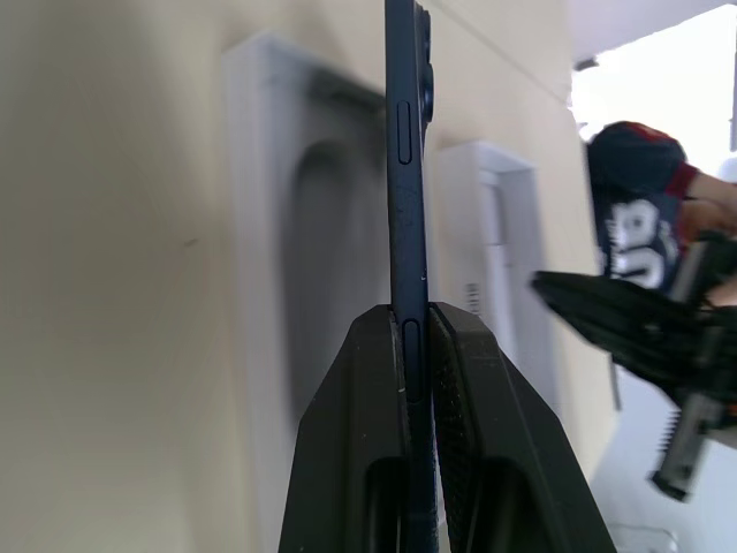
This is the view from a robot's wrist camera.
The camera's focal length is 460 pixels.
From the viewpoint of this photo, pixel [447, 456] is 72 mm away.
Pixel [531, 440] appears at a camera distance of 61 mm.
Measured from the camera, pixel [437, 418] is 80 mm away.
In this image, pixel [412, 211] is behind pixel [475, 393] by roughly 28 mm.
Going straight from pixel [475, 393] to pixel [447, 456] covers 14 mm.
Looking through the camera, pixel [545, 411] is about 66 mm away.
